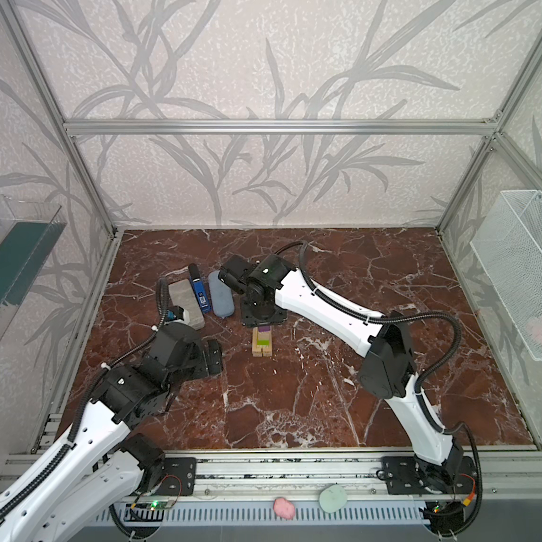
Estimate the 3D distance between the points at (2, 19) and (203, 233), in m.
0.732
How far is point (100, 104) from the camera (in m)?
0.937
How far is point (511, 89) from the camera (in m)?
0.901
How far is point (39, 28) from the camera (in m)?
0.794
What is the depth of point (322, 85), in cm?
91.2
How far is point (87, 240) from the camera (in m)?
1.146
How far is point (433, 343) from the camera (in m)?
0.962
